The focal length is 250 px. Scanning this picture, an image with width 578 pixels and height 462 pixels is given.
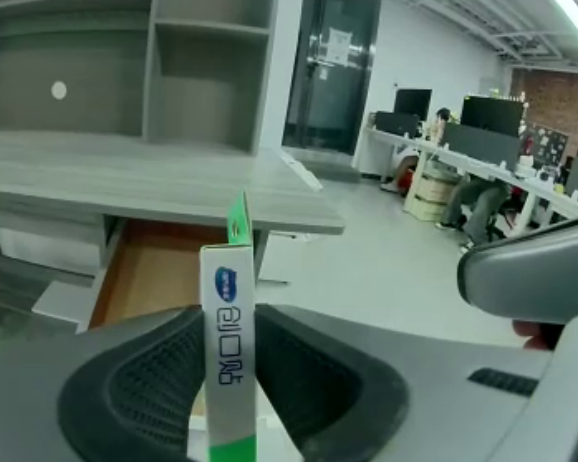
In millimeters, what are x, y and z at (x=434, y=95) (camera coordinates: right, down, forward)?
(2292, -1915, 3383)

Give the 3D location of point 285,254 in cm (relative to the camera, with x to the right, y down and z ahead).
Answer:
(-1.3, 10.1, 111.2)

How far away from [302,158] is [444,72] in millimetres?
2631

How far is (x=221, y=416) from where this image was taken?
108 mm

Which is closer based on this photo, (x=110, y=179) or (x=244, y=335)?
(x=244, y=335)

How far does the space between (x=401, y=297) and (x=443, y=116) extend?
2.299 m

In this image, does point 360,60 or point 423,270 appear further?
point 360,60

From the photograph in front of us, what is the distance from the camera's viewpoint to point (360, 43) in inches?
110.91

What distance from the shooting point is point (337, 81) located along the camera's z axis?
300.3 cm

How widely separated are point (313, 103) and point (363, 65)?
34.45 inches

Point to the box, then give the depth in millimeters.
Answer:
(229, 351), 110 millimeters

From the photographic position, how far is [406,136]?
8.644ft

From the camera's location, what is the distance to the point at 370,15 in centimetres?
264.6

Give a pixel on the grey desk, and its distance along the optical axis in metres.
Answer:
(78, 171), 0.246 metres

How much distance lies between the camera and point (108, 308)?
0.252 metres

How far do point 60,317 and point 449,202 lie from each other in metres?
3.055

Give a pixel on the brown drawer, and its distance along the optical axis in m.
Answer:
(158, 274), 0.306 m

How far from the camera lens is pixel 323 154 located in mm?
3361

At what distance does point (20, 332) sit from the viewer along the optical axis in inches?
19.89

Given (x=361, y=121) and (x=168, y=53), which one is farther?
(x=361, y=121)
